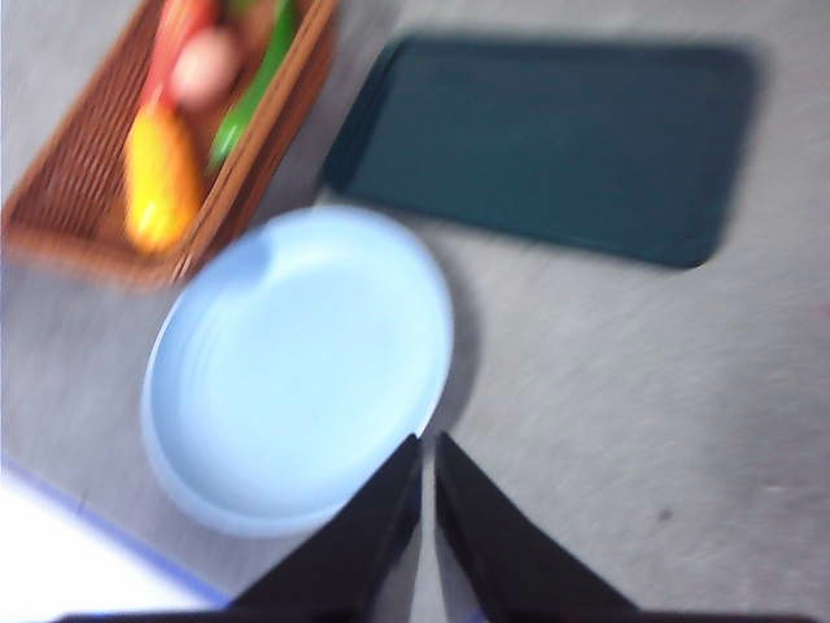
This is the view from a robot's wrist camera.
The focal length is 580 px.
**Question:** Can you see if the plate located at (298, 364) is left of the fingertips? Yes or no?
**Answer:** yes

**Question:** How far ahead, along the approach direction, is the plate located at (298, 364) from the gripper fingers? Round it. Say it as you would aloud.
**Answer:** twenty-three centimetres

